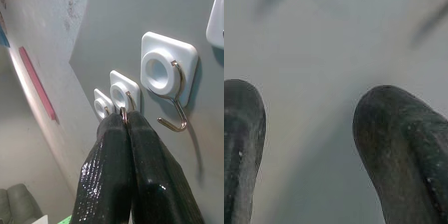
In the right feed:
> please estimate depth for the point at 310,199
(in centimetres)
Close to 18.4 centimetres.
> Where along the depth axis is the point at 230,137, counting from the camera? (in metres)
It's 0.070 metres away.
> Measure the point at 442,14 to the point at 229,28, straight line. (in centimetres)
About 8.4 centimetres, straight-line.
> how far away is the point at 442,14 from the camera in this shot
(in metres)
That's 0.165 metres.
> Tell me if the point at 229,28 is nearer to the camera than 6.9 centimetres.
no
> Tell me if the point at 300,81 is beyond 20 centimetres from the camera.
no
